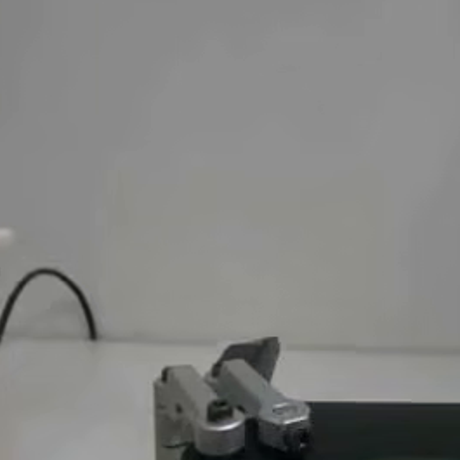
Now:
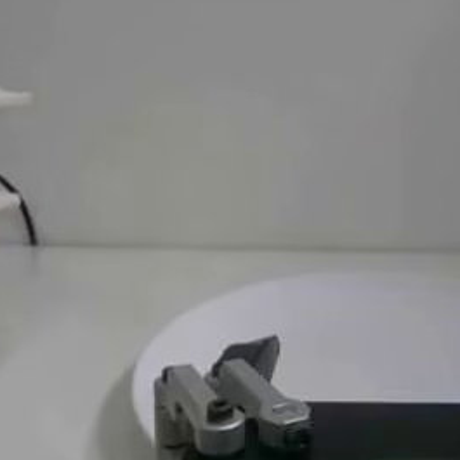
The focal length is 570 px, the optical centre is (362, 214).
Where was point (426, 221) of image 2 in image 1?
out of view
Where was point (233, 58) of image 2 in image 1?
[290, 143]
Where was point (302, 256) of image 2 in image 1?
[367, 360]
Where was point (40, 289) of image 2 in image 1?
[79, 402]
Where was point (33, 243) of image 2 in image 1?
[92, 337]
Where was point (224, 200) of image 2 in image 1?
[283, 295]
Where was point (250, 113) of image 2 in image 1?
[309, 202]
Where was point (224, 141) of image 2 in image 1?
[282, 232]
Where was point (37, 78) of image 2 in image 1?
[96, 171]
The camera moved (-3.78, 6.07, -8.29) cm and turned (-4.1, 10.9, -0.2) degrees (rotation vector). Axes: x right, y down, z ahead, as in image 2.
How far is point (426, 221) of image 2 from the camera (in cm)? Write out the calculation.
Same point in image 1: out of view, so can't triangulate
Estimated depth ≈ 70.9 cm
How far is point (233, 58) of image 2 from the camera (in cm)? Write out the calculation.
Same point in image 1: (290, 143)
Lens distortion: small
With the camera's turn undone = (290, 143) rotated by (4.1, -10.9, 0.2) degrees = (174, 96)
Disparity in x = 174 - 233 = -59 px
Pixels from centre = 174 - 362 = -188 px
Depth = (focal length · move right - pixels from centre · move ahead) / disparity = (570 · (-3.78) - (-188) · (-8.29)) / (-59) = (-2154.6 - 1558.52) / (-59) = -3713.12 / (-59) = 62.9 cm
